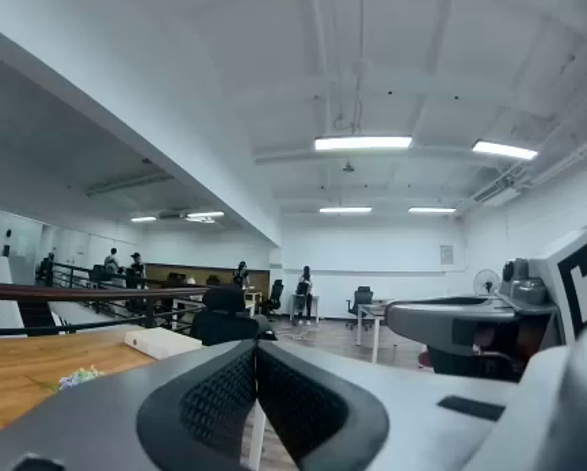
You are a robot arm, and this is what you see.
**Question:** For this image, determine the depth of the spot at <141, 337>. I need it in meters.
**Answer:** approximately 0.76 m

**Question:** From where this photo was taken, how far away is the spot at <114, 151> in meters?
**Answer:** approximately 3.10 m

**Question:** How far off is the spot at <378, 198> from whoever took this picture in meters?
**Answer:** approximately 5.37 m

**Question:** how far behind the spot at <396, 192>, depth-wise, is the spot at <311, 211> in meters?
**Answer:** approximately 0.94 m

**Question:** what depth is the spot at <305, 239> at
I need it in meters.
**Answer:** approximately 6.16 m

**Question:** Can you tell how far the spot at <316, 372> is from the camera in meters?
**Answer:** approximately 0.07 m

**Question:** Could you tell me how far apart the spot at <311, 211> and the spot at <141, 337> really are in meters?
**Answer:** approximately 5.76 m

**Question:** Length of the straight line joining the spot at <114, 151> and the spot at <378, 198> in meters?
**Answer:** approximately 6.36 m

